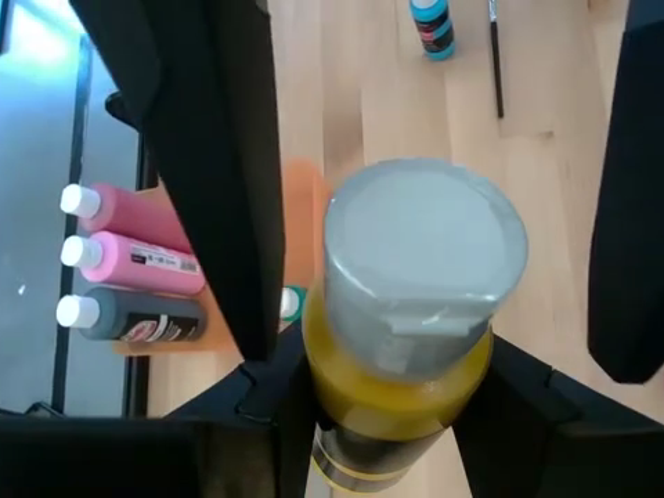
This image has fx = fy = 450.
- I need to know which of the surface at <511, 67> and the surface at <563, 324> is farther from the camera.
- The surface at <511, 67>.
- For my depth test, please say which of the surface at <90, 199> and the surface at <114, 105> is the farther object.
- The surface at <114, 105>.
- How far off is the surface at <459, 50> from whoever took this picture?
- 18.5 in.
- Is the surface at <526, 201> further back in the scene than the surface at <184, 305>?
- Nope.
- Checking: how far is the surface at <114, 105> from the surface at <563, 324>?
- 24.0 in.
